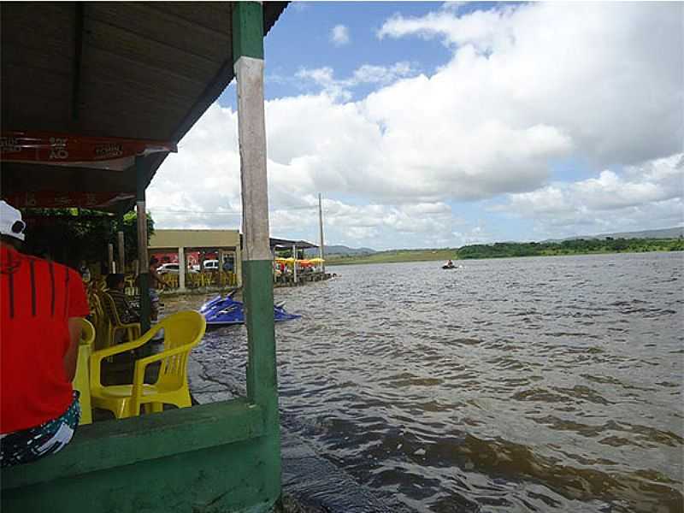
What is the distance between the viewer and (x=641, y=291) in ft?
77.8

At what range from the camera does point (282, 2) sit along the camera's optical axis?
276 centimetres

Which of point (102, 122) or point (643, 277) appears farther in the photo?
point (643, 277)

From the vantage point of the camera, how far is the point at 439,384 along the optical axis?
7547 millimetres

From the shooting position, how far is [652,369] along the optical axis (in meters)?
8.50

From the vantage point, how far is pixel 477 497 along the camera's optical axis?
3.75 metres

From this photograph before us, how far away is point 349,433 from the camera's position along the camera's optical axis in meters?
5.12

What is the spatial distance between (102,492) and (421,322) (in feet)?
45.5

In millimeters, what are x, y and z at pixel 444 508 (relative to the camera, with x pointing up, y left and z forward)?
(-1677, -681, 3527)

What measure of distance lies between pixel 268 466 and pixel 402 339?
9.99 m

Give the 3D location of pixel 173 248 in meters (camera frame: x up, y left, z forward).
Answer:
(0.41, 8.62, 27.03)

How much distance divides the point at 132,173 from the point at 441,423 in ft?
17.6

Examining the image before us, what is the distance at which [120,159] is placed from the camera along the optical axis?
19.2 ft

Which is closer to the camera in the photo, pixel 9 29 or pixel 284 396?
pixel 9 29

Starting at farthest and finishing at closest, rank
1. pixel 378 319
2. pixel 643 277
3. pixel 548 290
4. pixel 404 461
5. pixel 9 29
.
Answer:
1. pixel 643 277
2. pixel 548 290
3. pixel 378 319
4. pixel 404 461
5. pixel 9 29

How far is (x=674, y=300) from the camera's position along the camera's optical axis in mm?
19172

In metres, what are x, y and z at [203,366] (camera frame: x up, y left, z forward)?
(-1.59, 2.00, 7.64)

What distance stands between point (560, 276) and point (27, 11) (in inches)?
1642

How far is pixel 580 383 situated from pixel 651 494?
3.75m

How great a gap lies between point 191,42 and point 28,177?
16.6 feet

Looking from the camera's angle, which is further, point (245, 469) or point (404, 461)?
point (404, 461)

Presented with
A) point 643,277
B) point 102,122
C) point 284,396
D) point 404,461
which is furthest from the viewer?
point 643,277

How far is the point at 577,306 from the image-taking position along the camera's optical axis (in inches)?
732
